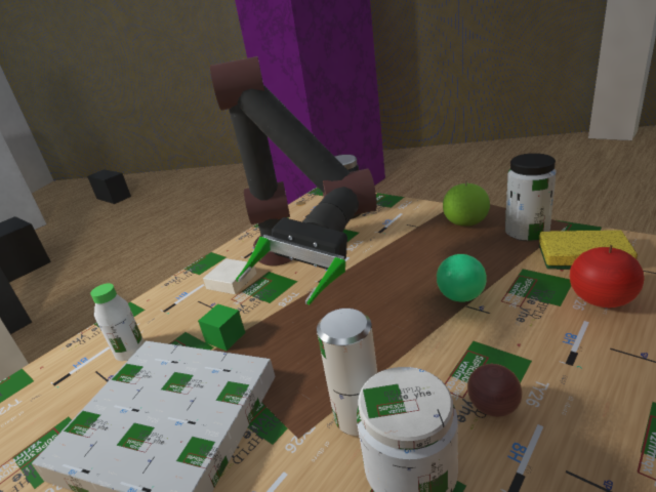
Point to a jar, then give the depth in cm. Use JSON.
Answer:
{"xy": [530, 196], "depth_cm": 71.6}

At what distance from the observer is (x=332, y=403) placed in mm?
470

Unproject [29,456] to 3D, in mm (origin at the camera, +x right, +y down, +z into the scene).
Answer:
(-348, 246, 510)

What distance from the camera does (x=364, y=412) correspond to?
386 millimetres

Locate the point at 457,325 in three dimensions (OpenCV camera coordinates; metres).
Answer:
(0.172, 0.106, 0.608)

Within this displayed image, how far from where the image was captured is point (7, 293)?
1.985 meters

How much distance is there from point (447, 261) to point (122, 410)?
0.452m

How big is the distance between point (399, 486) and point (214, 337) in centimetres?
33.2

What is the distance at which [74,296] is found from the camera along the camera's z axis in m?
2.252

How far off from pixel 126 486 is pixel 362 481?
0.743 ft

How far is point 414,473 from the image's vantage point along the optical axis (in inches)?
14.70

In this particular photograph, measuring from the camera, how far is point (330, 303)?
687 millimetres

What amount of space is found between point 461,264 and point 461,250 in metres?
0.158

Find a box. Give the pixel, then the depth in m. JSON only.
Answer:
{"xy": [228, 276], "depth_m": 0.755}

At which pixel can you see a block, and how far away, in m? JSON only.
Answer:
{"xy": [221, 326], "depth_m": 0.609}

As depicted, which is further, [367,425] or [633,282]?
[633,282]

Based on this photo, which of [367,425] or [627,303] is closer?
[367,425]

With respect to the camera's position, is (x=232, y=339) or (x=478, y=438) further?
(x=232, y=339)

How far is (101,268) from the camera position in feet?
8.156

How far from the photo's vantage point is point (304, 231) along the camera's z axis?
560 mm
